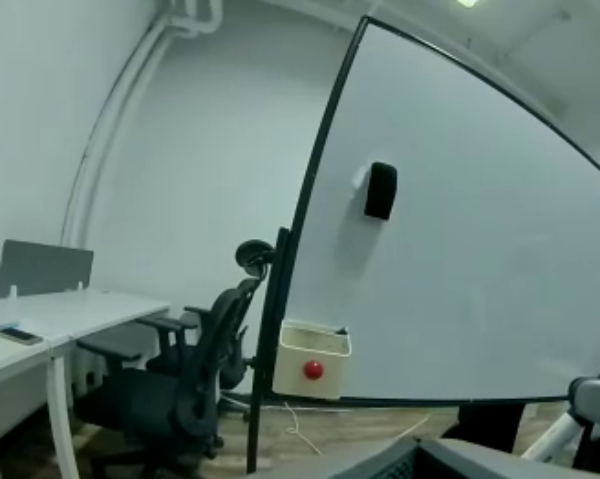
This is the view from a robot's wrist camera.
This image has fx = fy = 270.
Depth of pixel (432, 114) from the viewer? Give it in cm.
approx. 59.9 cm
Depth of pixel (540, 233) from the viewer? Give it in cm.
approx. 57.9 cm
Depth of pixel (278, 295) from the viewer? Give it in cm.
approx. 52.5 cm
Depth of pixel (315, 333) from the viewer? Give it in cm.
approx. 47.3 cm
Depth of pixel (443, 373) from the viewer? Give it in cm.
approx. 51.5 cm
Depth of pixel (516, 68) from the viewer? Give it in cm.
approx. 208.6 cm
